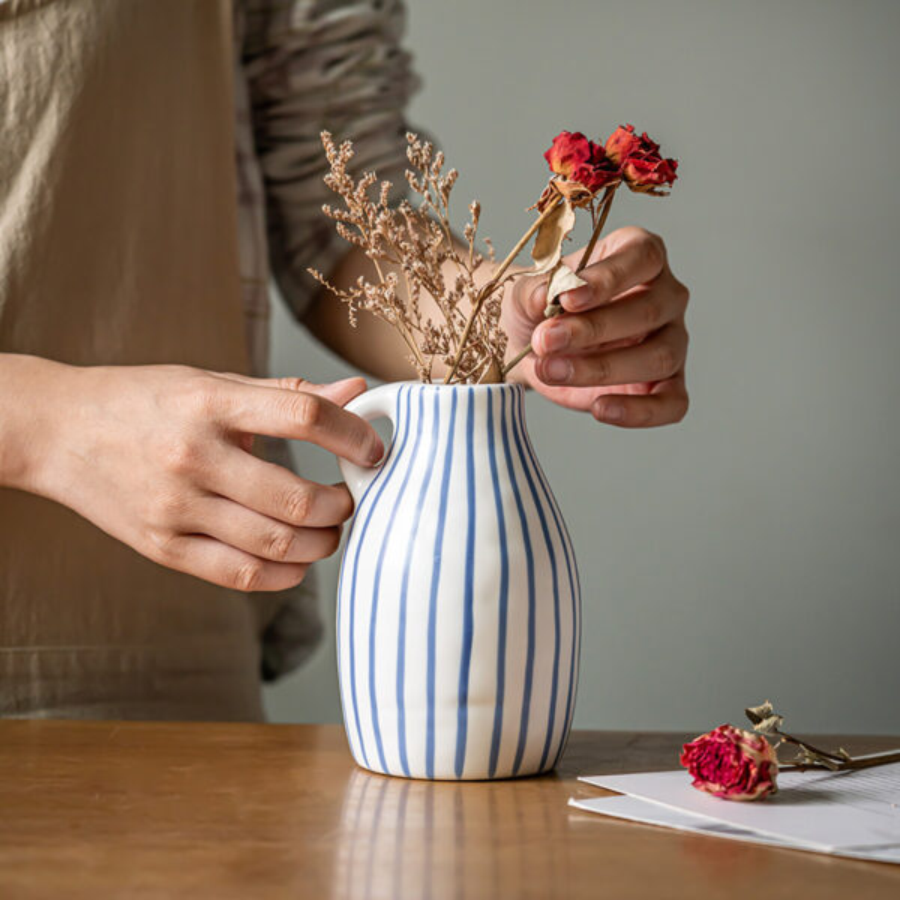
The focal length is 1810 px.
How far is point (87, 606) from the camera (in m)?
1.233
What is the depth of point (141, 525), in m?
0.996
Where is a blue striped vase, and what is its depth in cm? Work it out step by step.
Position in the image: (455, 593)
Opposite edges: (449, 386), (464, 776)
Size in the image = sqrt((464 - 449)**2 + (776 - 386)**2) = 390 px
Real size ~ 19.8 cm
Distance = focal length * real size / size in the image = 1810 * 19.8 / 390 = 91.9 cm
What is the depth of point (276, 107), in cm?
141.1
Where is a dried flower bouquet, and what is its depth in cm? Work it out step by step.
Position in the image: (459, 263)
Opposite edges: (342, 299), (675, 161)
Size in the image = sqrt((675 - 342)**2 + (299 - 161)**2) = 360 px
Real size ~ 19.0 cm
Distance = focal length * real size / size in the image = 1810 * 19.0 / 360 = 95.5 cm
